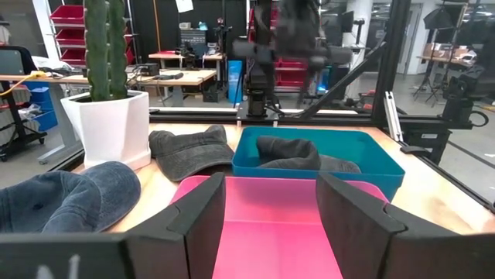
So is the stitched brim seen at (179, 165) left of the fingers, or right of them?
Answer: My answer: left.
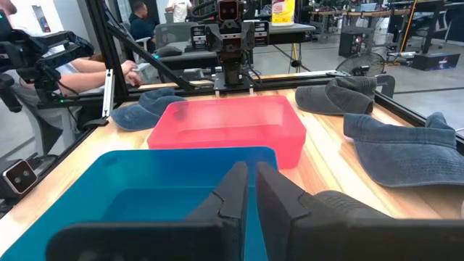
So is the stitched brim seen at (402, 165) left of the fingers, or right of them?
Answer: My answer: right.
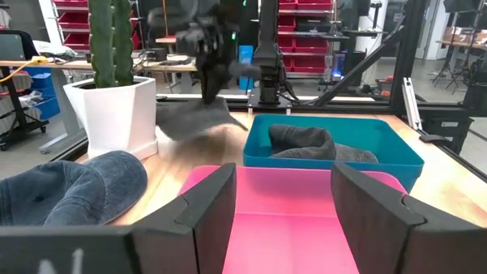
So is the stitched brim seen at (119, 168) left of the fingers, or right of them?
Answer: My answer: left.
